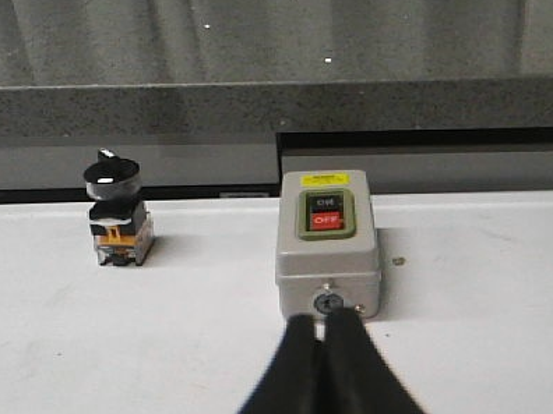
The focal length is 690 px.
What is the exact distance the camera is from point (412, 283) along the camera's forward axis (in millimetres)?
434

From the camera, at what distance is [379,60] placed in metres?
0.53

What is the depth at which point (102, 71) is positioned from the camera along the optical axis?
535 mm

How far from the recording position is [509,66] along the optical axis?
1.637 ft

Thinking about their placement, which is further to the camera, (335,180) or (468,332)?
(335,180)

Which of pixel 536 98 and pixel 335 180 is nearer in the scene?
pixel 335 180

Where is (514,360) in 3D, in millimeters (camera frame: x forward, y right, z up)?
(369, 128, -82)

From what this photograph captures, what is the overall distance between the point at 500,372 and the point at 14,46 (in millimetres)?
479

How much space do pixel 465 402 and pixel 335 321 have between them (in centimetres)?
26.6

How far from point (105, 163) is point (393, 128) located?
20.3 cm

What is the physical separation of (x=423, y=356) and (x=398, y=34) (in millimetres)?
323

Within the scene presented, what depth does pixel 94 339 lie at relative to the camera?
40.9 centimetres

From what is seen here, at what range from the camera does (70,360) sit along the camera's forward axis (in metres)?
0.40

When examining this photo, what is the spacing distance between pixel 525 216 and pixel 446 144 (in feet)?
0.27

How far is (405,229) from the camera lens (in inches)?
19.34

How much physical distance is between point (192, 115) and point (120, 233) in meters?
0.11

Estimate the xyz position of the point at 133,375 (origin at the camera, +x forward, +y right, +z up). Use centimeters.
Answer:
(38.1, -7.6, -9.0)

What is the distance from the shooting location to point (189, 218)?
524mm

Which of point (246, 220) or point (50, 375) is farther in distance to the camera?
point (246, 220)

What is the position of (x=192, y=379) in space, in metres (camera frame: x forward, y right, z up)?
(0.375, -0.045, -0.092)

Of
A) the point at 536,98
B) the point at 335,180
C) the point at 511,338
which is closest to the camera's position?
the point at 511,338

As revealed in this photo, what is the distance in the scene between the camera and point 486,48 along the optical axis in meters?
0.55

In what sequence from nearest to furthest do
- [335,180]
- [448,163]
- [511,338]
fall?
[511,338]
[335,180]
[448,163]
